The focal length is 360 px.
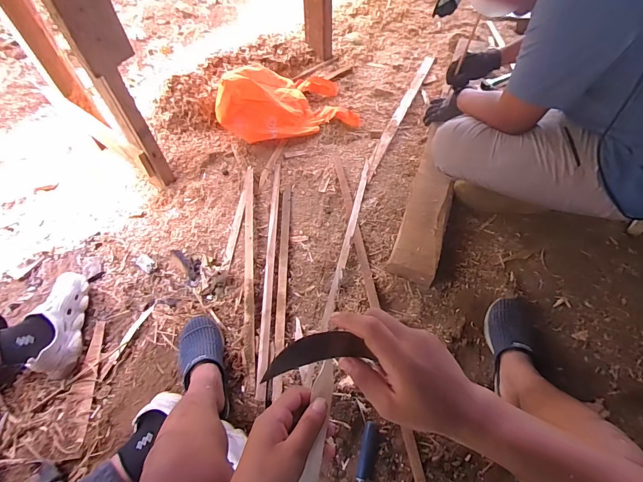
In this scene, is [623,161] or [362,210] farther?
[362,210]

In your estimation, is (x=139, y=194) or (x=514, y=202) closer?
(x=514, y=202)

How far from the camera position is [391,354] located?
29.2 cm

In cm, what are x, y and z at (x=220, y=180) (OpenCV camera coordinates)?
(-34.2, -20.3, 122.8)

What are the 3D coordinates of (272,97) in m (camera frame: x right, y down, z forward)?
(-0.172, -0.501, 1.287)

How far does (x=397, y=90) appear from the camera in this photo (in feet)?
4.882

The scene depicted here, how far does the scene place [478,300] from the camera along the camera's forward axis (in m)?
0.916

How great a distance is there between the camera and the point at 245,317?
3.002 feet

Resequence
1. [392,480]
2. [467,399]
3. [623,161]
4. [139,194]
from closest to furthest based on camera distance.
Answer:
[467,399] < [392,480] < [623,161] < [139,194]

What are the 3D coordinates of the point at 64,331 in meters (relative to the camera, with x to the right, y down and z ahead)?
(-0.645, 0.228, 0.886)

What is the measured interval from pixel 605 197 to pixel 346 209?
2.095 ft

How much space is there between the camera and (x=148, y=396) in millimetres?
842

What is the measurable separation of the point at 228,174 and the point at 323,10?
2.426ft

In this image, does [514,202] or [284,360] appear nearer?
[284,360]

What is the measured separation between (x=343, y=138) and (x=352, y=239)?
48.6 centimetres

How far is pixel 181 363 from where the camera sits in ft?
2.806

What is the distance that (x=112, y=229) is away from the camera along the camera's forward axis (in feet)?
3.961

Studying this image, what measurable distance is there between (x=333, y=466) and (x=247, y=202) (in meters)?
0.791

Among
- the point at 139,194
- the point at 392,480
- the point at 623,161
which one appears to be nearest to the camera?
the point at 392,480

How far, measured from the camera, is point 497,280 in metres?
0.937

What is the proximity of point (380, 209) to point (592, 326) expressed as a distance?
0.622 m

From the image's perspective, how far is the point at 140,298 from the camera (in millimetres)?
1006

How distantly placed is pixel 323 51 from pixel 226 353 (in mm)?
1312
